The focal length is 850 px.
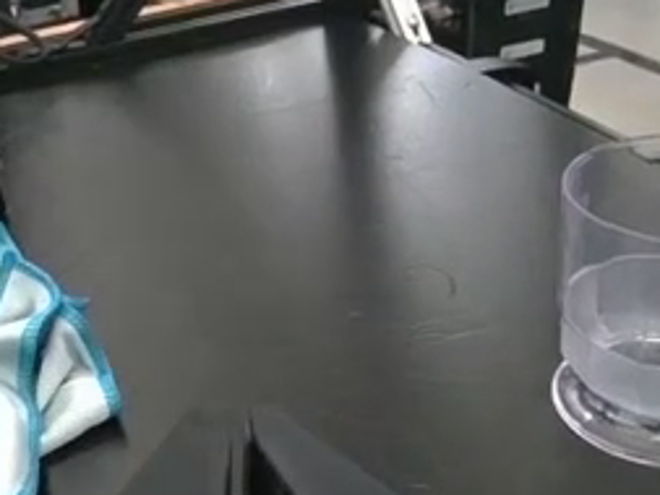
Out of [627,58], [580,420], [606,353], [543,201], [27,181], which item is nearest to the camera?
[606,353]

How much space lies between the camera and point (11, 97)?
65.7 cm

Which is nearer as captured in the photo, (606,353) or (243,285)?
(606,353)

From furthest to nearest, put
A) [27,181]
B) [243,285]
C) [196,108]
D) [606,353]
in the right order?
[196,108] → [27,181] → [243,285] → [606,353]

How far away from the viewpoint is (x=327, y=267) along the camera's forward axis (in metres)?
0.411

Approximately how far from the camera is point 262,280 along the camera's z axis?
40.1 centimetres

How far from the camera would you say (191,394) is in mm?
328

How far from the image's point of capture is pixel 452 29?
2.797 feet

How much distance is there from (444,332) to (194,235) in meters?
0.148

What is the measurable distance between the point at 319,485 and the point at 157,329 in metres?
0.298

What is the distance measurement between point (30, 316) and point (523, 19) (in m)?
0.671

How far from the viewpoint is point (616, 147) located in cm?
30.2

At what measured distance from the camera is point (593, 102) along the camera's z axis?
2961mm

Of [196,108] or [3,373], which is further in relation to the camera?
[196,108]

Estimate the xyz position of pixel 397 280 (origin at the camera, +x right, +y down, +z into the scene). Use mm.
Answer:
(29, 15, 397)

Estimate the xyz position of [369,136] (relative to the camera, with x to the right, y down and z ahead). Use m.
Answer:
(0.021, -0.068, 0.543)

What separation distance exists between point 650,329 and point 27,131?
17.85 inches

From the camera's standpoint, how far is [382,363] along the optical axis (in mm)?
345

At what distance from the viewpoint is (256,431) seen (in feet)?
0.315

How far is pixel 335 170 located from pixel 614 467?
253 millimetres

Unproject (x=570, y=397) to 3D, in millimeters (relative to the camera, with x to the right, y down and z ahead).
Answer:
(83, 54, 317)

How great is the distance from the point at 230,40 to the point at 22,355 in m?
0.487

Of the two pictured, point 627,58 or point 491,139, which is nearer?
point 491,139
